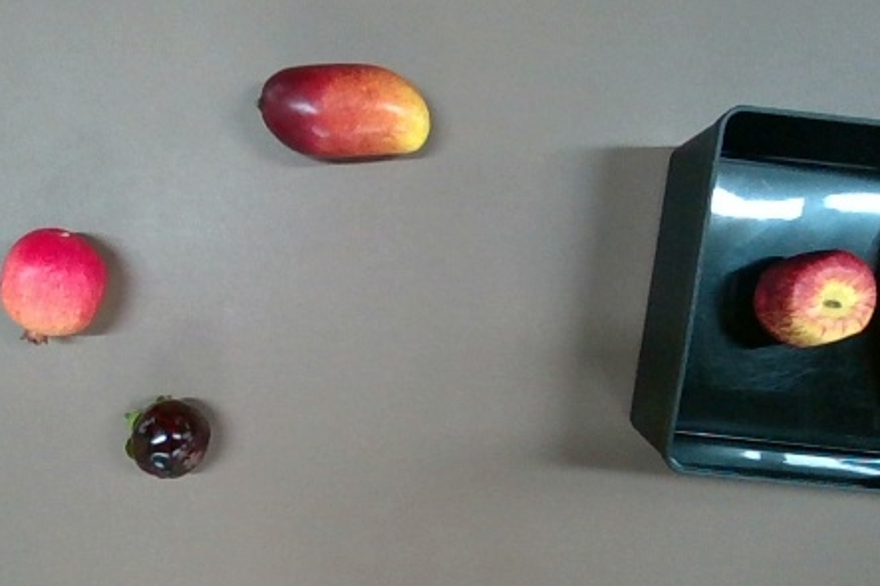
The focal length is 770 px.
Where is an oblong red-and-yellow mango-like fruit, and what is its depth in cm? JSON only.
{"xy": [334, 110], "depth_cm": 53.5}
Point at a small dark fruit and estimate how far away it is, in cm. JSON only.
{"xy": [167, 443], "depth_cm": 58.1}
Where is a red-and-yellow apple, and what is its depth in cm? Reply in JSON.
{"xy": [815, 294], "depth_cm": 53.5}
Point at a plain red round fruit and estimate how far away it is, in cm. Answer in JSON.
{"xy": [52, 285], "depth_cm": 54.7}
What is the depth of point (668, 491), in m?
0.63
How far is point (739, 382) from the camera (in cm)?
61.6
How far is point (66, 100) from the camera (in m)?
0.59
